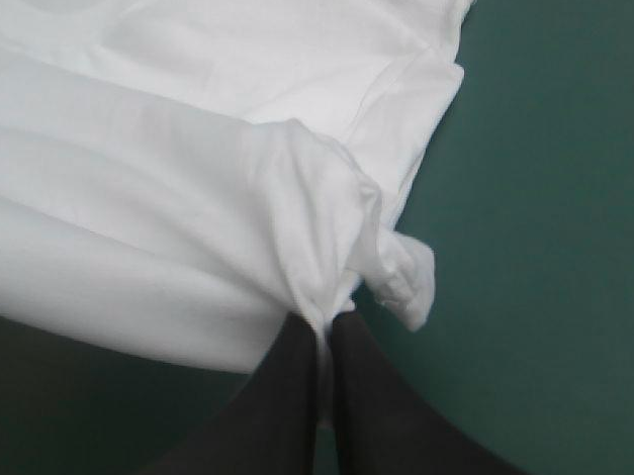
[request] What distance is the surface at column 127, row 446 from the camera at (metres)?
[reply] Around 0.260 metres.
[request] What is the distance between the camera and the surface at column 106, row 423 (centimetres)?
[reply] Maybe 26.1 centimetres.
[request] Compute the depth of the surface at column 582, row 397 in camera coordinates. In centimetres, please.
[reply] That's 24.5 centimetres.
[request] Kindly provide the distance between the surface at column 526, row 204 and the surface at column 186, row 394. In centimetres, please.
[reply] About 20.2 centimetres, straight-line.
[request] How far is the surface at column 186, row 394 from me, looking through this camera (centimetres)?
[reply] Roughly 26.0 centimetres.
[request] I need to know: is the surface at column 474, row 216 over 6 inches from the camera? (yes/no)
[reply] yes
